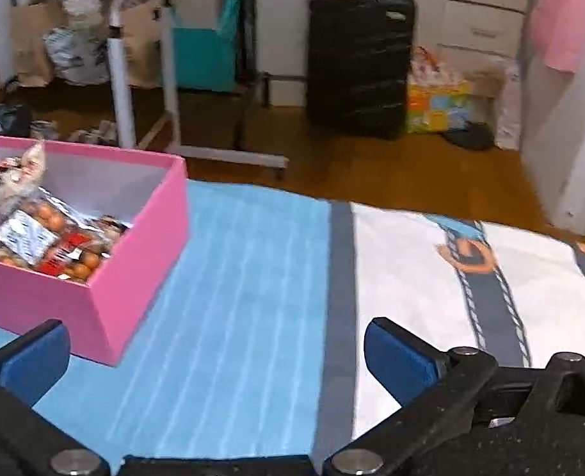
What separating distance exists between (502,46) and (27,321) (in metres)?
1.84

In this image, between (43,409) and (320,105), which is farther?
(320,105)

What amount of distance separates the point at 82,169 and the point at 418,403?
1.763 ft

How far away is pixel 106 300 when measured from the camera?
37.6 centimetres

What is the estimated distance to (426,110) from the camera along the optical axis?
5.609ft

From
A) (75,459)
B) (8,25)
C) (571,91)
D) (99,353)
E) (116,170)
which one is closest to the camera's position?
(75,459)

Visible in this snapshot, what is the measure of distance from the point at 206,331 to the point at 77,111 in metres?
1.58

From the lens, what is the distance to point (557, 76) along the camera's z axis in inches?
52.67

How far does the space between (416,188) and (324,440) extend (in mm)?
1209

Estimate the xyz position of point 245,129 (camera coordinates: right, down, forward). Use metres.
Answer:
(-0.166, -0.391, 1.694)

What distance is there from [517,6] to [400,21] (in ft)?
1.87

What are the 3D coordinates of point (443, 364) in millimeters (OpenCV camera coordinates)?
(33, 27, 96)

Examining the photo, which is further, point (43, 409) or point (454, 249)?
point (454, 249)

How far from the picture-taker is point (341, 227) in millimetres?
596

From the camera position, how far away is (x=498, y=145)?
1740 mm

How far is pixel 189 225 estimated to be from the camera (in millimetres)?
576

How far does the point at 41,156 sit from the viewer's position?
49.5 cm

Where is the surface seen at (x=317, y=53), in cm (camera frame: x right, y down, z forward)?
(9.7, -60.5, 150.0)

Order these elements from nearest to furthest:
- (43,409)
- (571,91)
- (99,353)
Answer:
(43,409), (99,353), (571,91)

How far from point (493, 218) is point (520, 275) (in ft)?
3.01

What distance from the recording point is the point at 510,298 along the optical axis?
0.51 meters

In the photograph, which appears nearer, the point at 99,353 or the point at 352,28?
the point at 99,353

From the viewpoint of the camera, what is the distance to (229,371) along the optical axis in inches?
16.59
